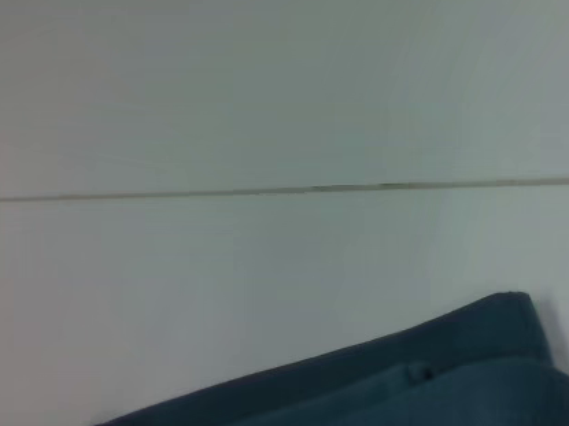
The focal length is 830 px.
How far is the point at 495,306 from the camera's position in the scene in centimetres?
28.4

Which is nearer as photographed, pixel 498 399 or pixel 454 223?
pixel 498 399

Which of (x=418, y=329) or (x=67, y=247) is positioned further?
(x=67, y=247)

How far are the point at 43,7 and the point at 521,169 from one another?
0.381 meters

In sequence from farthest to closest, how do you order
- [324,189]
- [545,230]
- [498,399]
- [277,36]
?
[277,36]
[324,189]
[545,230]
[498,399]

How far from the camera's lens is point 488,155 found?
33.3cm

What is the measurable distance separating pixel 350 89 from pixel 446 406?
0.578 ft

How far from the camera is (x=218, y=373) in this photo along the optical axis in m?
0.319

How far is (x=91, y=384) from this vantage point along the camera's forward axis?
1.123 feet

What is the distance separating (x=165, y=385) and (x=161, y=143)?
5.65 inches

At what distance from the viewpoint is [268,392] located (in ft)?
0.986

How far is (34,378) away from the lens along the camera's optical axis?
0.358 metres

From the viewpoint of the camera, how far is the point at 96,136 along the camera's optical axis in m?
0.452

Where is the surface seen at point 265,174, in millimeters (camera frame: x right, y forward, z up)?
(-9, 380, 18)

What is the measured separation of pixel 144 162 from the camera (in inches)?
16.58

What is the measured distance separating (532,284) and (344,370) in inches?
2.84

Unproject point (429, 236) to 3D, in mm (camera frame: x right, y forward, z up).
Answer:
(56, 319, -9)

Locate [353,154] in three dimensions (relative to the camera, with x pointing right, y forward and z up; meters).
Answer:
(0.030, 0.365, 0.026)

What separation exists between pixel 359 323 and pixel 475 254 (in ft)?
0.163

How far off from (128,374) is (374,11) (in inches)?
8.59

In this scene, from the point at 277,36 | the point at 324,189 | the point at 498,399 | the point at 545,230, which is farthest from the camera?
the point at 277,36

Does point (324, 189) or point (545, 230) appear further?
point (324, 189)

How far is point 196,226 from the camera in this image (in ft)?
1.233
